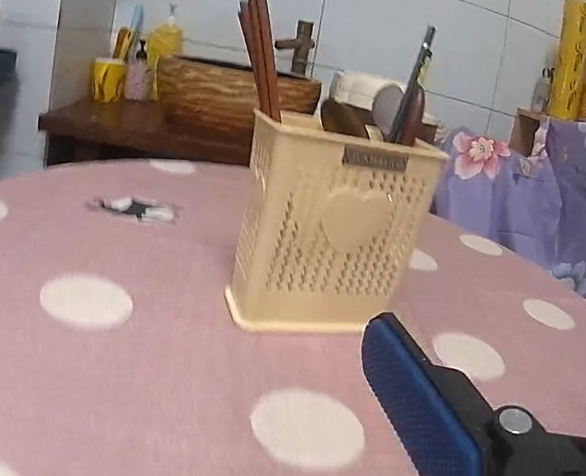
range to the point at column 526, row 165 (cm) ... 103
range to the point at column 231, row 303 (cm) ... 39
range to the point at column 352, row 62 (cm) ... 135
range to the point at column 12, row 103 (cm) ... 92
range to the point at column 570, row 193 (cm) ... 112
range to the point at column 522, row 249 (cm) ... 97
